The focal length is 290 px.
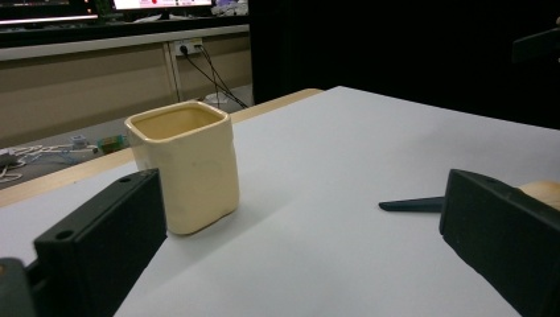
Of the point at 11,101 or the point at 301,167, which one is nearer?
the point at 301,167

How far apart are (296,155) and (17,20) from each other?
1.844 m

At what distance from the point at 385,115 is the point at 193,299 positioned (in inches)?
18.49

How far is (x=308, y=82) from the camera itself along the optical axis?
5.107ft

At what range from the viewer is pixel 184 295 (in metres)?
0.227

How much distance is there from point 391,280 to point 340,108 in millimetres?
415

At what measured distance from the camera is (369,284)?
0.232m

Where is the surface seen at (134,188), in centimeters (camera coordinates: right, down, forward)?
(-3.9, 0.8, 7.6)

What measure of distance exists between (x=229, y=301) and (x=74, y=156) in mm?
2116

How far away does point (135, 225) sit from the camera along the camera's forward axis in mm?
75

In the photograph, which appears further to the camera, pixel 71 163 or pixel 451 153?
pixel 71 163

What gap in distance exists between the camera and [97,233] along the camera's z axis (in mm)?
61

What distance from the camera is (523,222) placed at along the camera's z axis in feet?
0.199

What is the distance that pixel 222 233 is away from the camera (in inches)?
11.28

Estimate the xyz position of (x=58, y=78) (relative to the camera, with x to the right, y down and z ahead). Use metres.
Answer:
(-1.011, -0.365, 1.298)

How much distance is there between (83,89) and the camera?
1385mm

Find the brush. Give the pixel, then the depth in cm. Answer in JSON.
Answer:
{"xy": [414, 204], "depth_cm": 30.7}

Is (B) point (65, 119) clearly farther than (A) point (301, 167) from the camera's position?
Yes
